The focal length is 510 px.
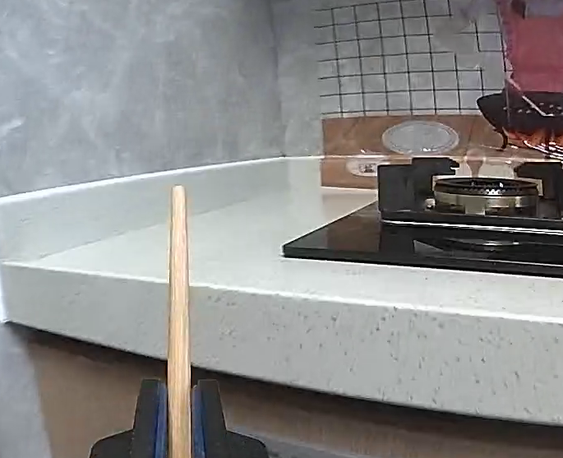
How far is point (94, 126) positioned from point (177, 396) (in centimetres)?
42.2

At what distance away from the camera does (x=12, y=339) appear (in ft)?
1.288

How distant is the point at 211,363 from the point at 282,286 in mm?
65

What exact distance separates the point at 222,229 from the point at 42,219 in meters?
0.172

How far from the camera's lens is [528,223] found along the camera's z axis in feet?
1.346

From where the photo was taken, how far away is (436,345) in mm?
236

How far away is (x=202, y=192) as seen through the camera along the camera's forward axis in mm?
653

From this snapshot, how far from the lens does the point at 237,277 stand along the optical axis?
0.304 meters

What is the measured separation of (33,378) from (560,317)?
42.6cm

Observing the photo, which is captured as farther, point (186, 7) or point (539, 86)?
point (539, 86)

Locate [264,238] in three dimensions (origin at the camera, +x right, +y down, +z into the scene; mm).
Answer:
(-15, 8, 437)

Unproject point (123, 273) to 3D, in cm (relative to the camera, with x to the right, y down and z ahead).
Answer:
(-10.3, 2.9, 32.2)

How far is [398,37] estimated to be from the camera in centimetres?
78.0

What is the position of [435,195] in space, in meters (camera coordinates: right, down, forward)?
(0.160, -0.036, 0.508)

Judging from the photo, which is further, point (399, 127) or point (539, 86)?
point (399, 127)

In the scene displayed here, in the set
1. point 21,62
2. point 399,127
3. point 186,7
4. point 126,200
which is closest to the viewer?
point 21,62

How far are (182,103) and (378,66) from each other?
35.6 cm

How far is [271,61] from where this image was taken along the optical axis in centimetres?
86.1

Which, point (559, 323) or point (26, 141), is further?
point (26, 141)

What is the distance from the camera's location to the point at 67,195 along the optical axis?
0.437 m

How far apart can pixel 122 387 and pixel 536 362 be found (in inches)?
11.72

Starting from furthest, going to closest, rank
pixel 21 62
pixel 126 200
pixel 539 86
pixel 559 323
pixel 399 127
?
pixel 399 127
pixel 539 86
pixel 126 200
pixel 21 62
pixel 559 323

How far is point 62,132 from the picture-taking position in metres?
0.445
